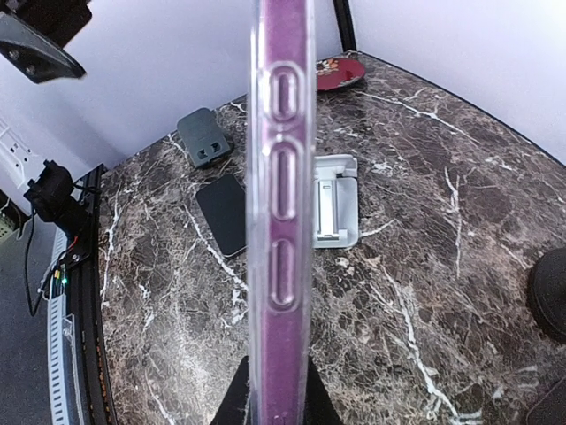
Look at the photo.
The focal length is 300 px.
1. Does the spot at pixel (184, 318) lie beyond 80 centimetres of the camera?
nope
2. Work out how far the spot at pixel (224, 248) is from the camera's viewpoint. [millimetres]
It's about 388 millimetres away.
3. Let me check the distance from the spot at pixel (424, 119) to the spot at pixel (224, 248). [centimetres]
That's roughly 38 centimetres.
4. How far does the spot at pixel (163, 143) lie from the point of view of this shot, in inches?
Maybe 25 inches.
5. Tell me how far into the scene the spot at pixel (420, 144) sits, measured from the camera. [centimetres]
Estimated at 42 centimetres.
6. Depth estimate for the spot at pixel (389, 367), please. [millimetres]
Depth: 249 millimetres.
